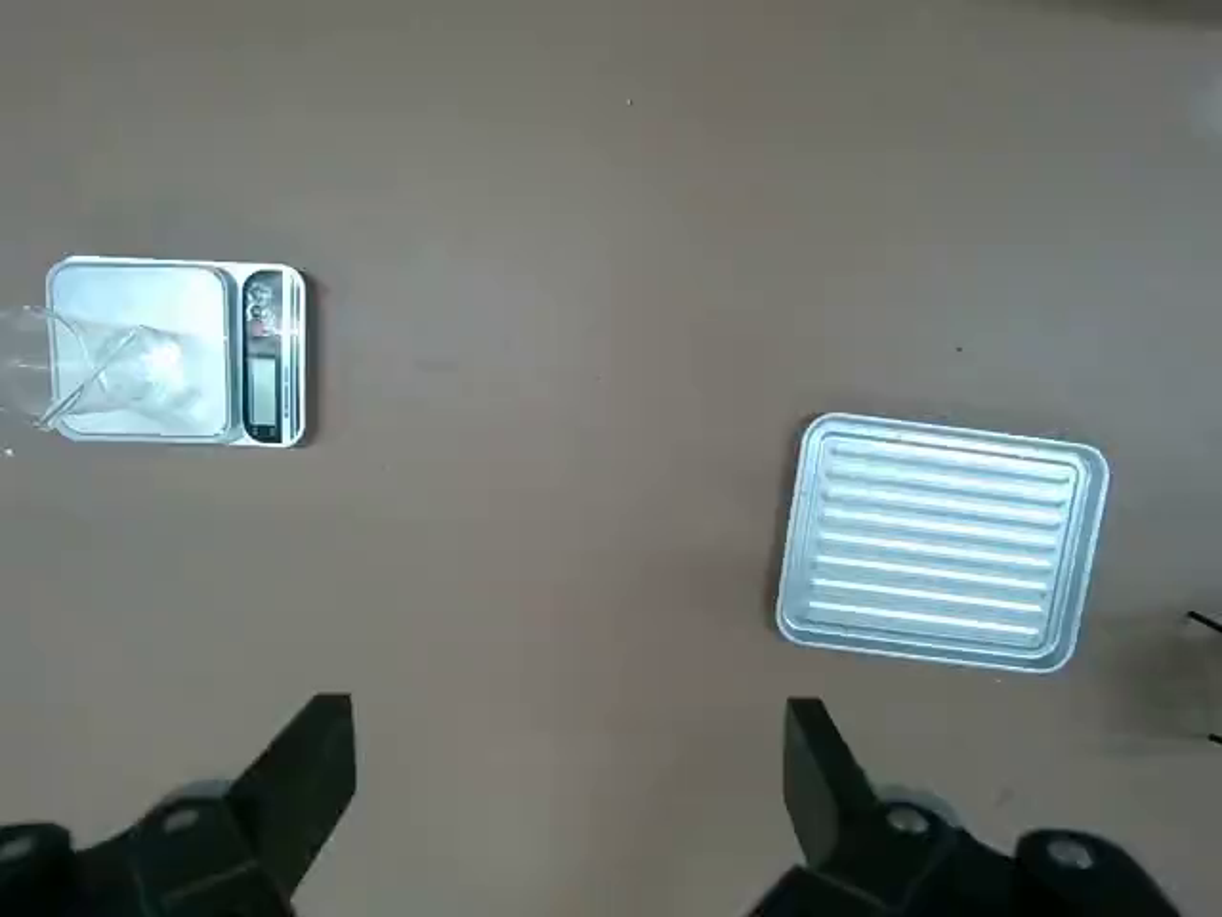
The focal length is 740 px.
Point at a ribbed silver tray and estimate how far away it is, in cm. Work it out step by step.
Pixel: (940, 545)
Edges: (789, 525), (1090, 562)
Size in pixels = √((1090 − 789)² + (562 − 525)²) = 303 px
Real size ≈ 25.7 cm
Depth = focal length × real size / size in pixels = 740 × 25.7 / 303 = 62.8 cm
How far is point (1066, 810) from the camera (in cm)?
65.5
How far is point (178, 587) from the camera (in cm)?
64.8
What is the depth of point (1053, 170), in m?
0.59
